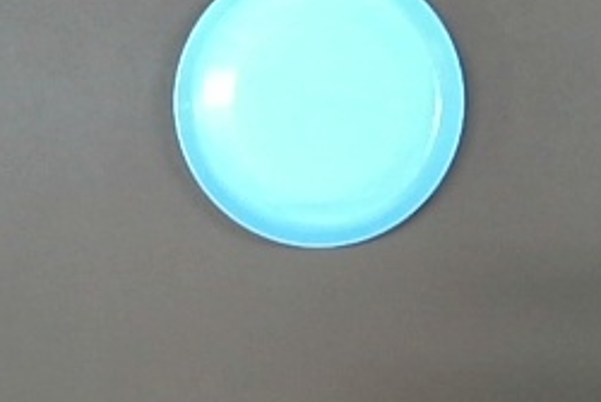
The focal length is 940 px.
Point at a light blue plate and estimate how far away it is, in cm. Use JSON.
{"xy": [318, 99], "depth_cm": 61.0}
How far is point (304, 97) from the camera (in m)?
0.610
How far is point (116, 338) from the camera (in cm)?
62.3
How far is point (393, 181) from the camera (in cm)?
61.2
